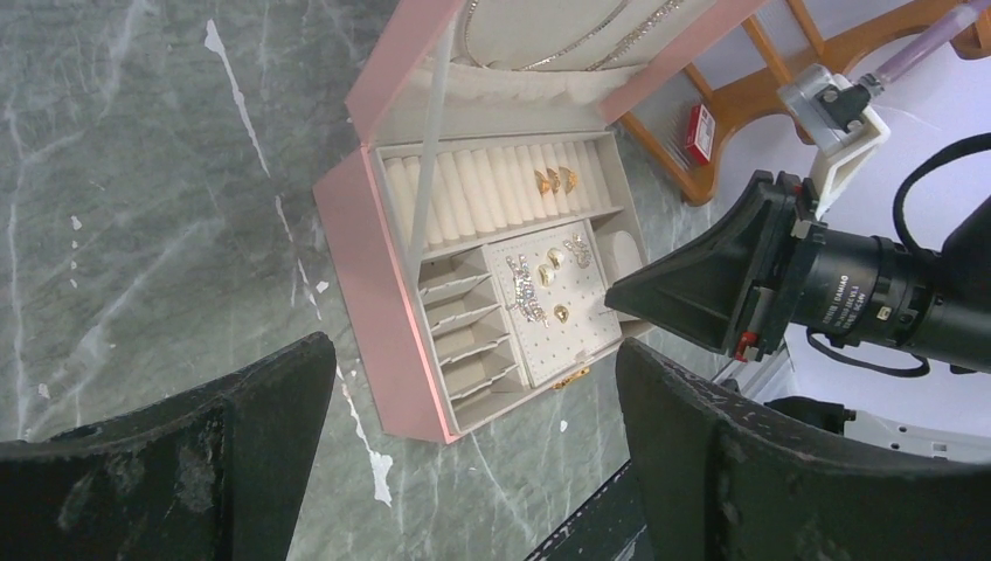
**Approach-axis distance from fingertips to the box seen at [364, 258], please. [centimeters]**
Approx. 11.9cm.

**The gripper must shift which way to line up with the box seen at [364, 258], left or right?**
Hmm, left.

